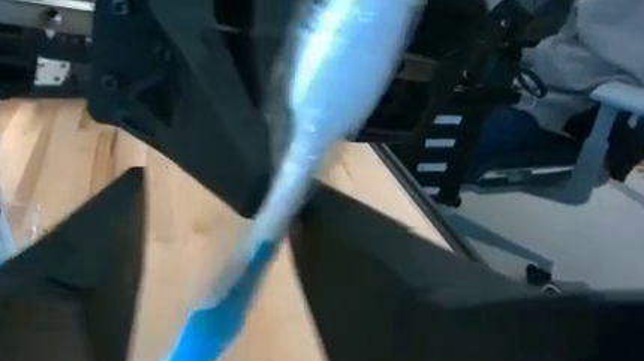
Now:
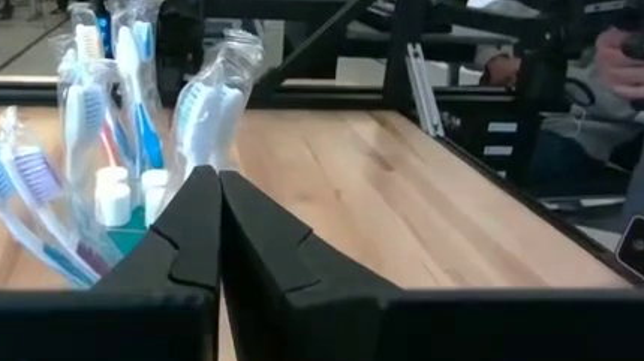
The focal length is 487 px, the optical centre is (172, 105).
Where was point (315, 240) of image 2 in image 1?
on the gripper
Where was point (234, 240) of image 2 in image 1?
on the gripper
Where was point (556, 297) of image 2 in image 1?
on the gripper
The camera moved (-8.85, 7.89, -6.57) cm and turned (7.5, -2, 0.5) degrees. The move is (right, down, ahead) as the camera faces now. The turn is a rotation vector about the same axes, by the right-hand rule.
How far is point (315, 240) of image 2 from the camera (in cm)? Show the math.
Same point in image 1: it moves with the camera, so can't triangulate
Depth ≈ 7.2 cm
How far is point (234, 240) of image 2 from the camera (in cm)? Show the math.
Same point in image 1: it moves with the camera, so can't triangulate
Depth ≈ 8.4 cm
